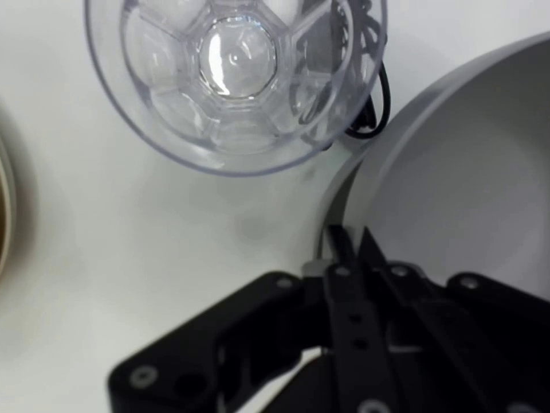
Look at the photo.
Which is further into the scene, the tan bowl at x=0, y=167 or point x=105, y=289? point x=105, y=289
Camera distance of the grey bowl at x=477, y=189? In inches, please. 9 in
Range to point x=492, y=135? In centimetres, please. 21 cm
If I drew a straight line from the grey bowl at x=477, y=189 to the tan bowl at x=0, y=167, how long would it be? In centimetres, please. 26 cm
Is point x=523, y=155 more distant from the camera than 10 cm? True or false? true
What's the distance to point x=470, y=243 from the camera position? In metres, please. 0.24 m
